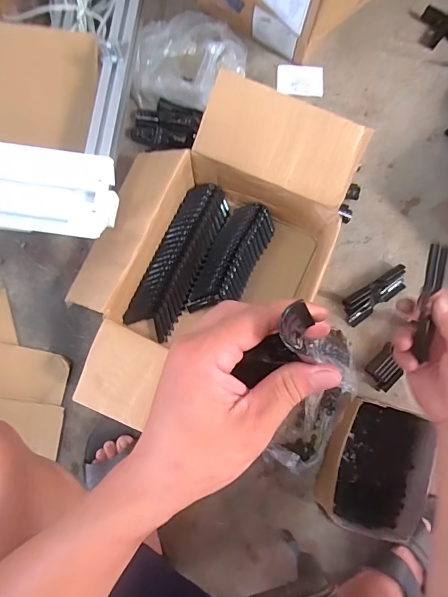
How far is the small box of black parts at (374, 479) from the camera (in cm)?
64.7
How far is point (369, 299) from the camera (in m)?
0.715
